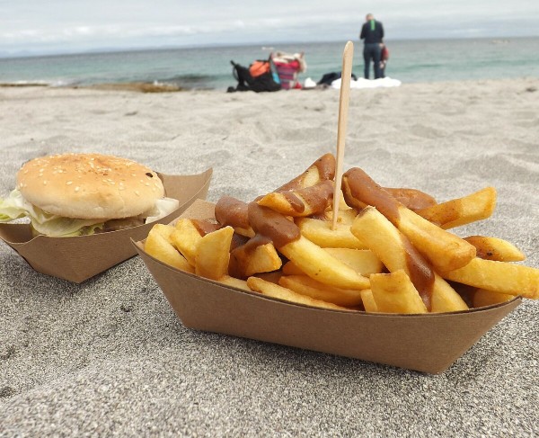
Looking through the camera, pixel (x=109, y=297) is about 16.4 in away.
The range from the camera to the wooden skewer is 12.3 in.
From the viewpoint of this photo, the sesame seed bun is 16.6 in away.
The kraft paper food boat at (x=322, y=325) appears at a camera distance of 11.8 in.
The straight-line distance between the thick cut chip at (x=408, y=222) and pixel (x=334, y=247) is 1.4 in.
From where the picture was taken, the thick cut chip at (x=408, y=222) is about 12.1 in away.
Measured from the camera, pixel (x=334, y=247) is 12.5 in away.
